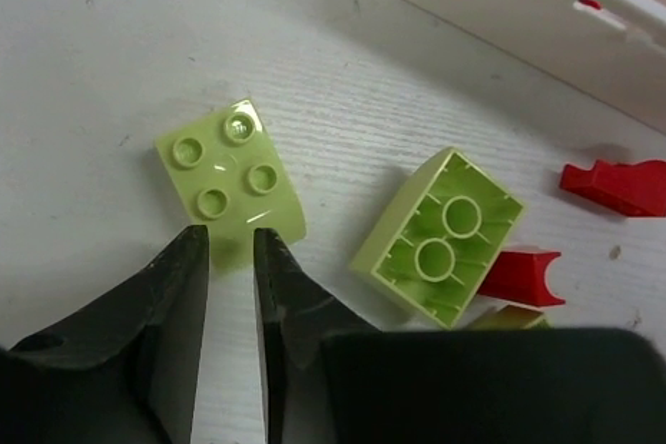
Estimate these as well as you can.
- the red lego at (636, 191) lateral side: Right.
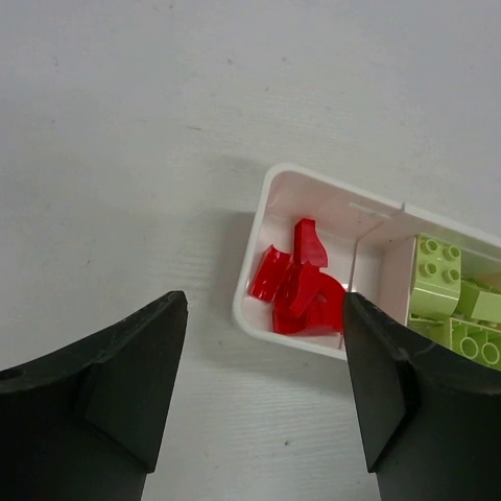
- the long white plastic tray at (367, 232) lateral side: Right.
